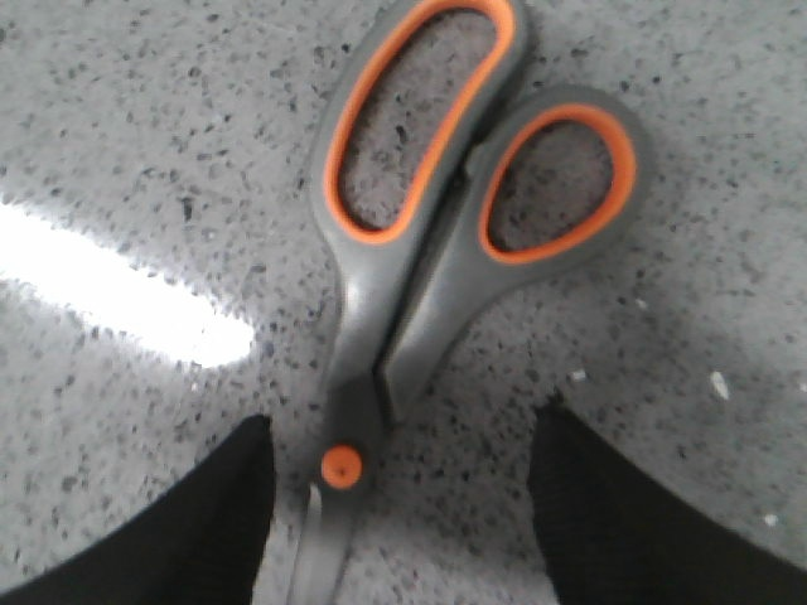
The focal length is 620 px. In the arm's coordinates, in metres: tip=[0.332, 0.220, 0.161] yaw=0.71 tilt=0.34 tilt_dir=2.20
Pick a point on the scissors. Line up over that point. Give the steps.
Scissors: at (401, 318)
Going straight down, the gripper lands at: (406, 414)
Error right in the picture ≈ -0.001 m
Error up in the picture ≈ 0.023 m
Picture right, in the arm's axes = (cos(yaw), sin(yaw)) = (cos(0.71), sin(0.71)) = (0.758, 0.652)
Picture up, in the arm's axes = (-sin(yaw), cos(yaw)) = (-0.652, 0.758)
Move = error right · picture right + error up · picture up = -0.001 · (0.758, 0.652) + 0.023 · (-0.652, 0.758) = (-0.016, 0.017) m
Goal = tip + move = (0.332, 0.220) + (-0.016, 0.017) = (0.316, 0.237) m
Length of the move = √((-0.016)² + 0.017²) = 0.023 m
Lined up before the move (within 0.02 m)? 0.023 ≥ 0.02, so no
